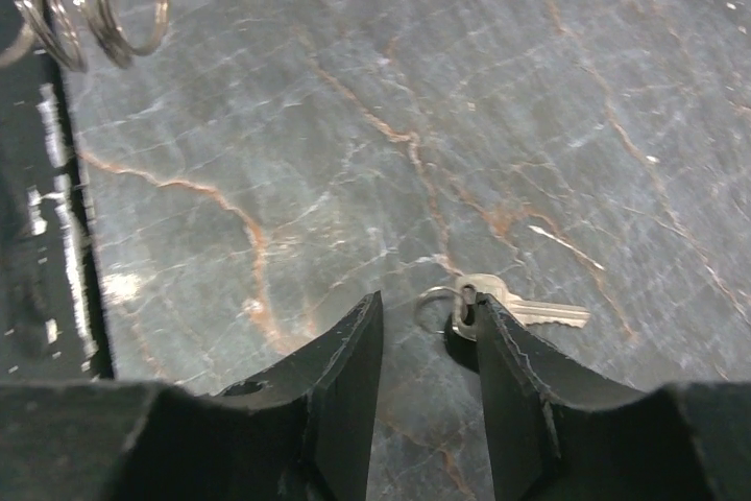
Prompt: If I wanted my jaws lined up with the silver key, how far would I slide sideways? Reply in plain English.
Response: It's 3.8 centimetres to the right.

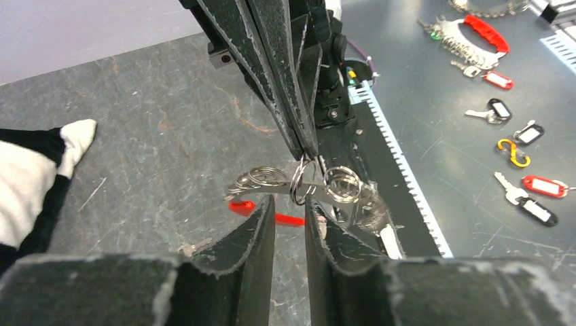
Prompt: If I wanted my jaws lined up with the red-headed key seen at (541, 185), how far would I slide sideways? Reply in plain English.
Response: It's 35.0 centimetres to the right.

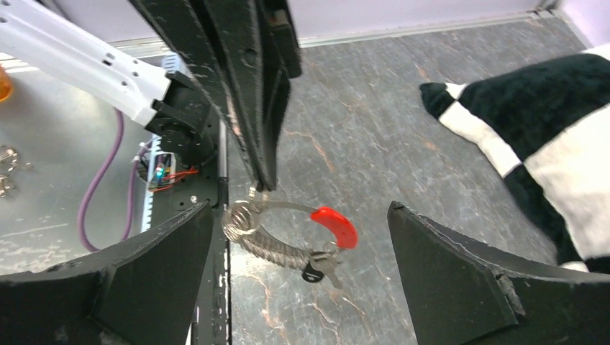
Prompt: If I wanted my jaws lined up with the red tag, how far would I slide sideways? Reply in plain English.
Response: It's 1.6 centimetres to the right.

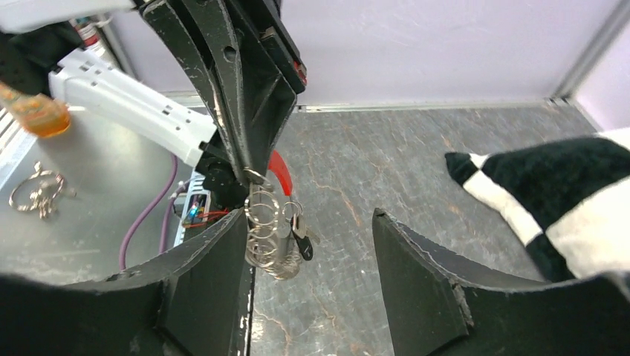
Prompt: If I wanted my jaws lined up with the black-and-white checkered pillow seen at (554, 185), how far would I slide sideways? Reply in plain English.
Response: It's 33.6 centimetres to the right.

